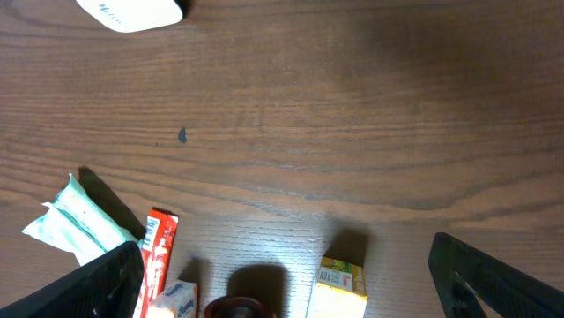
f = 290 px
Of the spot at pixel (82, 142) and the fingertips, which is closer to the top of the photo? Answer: The spot at pixel (82, 142) is nearer the top of the photo than the fingertips.
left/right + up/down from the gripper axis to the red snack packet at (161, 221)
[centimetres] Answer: Go 12.4 centimetres to the left and 11.3 centimetres down.
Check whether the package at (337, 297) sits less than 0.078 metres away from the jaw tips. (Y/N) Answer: N
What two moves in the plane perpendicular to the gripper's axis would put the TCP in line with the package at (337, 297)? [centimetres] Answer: Aligning the claw with the package at (337, 297) in the gripper's frame takes 4.3 centimetres to the right and 10.8 centimetres down.
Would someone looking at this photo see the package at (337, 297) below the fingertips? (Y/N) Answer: Y.
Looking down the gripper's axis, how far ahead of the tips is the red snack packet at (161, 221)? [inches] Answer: About 6.7 inches.
